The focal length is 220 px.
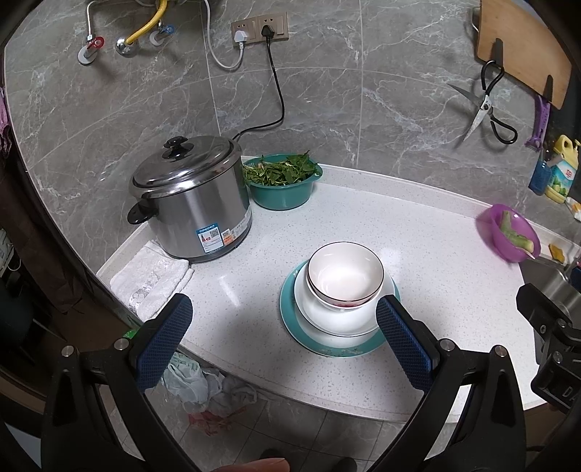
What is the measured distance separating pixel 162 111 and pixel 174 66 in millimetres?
154

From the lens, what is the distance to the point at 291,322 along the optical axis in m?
0.367

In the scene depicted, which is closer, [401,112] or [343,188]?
[401,112]

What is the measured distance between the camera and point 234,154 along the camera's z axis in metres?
0.437

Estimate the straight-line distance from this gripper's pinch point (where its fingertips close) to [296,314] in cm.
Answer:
27.0

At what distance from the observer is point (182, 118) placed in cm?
59.0

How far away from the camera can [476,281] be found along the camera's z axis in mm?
416

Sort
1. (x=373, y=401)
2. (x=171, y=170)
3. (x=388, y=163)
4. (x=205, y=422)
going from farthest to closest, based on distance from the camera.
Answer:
(x=205, y=422) > (x=388, y=163) > (x=171, y=170) > (x=373, y=401)

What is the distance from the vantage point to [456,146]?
0.483 meters

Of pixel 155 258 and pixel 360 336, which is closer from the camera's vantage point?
pixel 360 336

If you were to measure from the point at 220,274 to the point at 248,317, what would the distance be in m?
0.133

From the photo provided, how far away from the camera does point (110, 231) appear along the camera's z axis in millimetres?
455

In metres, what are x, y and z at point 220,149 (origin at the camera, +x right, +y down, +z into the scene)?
(-0.135, -0.181, 0.442)

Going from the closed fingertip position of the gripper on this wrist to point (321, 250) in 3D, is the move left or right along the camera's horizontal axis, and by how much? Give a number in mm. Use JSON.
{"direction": "right", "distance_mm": 62}

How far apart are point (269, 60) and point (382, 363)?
805 mm

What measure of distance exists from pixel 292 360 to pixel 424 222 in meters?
0.535

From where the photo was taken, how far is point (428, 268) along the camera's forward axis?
1.533ft

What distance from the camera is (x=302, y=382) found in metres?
0.319

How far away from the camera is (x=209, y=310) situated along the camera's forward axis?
0.429 metres

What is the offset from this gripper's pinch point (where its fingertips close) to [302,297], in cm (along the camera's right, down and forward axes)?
(2.9, 6.7, 22.9)

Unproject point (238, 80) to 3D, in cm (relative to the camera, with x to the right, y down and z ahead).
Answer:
(-15.2, -50.6, 60.3)

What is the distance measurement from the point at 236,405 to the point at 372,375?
100.1 cm

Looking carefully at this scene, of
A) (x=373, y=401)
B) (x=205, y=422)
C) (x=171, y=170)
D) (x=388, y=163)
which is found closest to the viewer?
(x=373, y=401)

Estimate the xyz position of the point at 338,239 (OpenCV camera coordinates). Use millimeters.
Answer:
(135, 9, 558)

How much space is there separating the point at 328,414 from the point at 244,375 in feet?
3.076

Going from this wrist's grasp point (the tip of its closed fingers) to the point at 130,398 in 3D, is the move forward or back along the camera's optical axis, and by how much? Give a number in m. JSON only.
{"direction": "back", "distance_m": 0.089}
